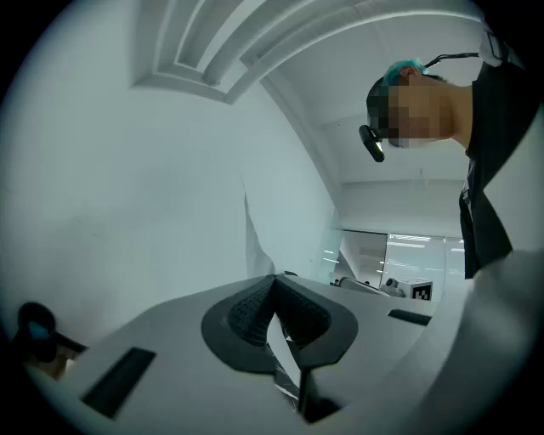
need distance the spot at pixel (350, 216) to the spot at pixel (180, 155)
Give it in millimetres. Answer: 2784
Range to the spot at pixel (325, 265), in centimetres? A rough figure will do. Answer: 197
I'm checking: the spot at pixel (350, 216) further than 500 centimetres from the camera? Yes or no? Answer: No.
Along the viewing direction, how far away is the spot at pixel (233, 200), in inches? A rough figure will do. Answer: 33
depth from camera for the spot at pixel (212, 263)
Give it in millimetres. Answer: 756
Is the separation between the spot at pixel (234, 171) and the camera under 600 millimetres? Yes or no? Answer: No.
